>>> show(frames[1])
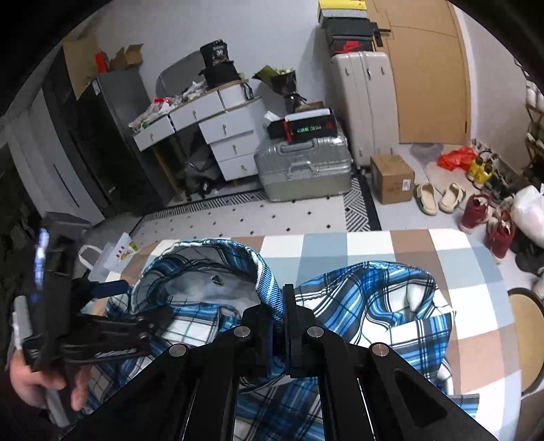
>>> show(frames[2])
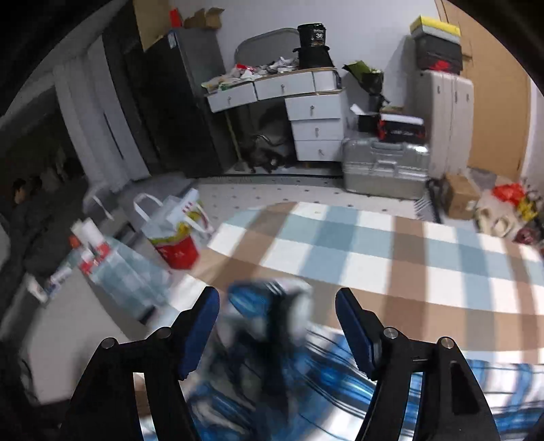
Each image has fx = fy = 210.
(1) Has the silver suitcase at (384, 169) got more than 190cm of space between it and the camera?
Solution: no
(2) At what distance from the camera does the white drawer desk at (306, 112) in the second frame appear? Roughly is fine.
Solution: approximately 99cm
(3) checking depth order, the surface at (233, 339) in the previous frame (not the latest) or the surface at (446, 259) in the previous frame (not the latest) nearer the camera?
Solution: the surface at (233, 339) in the previous frame (not the latest)
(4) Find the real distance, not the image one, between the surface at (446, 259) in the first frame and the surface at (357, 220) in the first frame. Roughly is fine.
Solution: approximately 66cm
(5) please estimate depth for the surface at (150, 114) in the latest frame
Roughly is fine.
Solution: approximately 133cm
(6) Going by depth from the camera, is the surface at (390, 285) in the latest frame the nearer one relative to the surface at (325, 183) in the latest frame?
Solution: yes
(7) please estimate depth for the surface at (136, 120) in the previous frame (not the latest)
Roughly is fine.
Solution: approximately 109cm
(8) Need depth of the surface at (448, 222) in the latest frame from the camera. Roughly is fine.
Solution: approximately 69cm
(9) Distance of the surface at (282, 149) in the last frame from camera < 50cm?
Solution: no
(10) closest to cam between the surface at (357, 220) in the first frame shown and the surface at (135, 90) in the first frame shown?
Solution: the surface at (357, 220) in the first frame shown
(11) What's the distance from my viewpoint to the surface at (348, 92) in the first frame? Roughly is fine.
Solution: approximately 79cm
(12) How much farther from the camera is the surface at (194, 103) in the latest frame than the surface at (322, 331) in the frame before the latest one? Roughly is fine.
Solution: 105cm
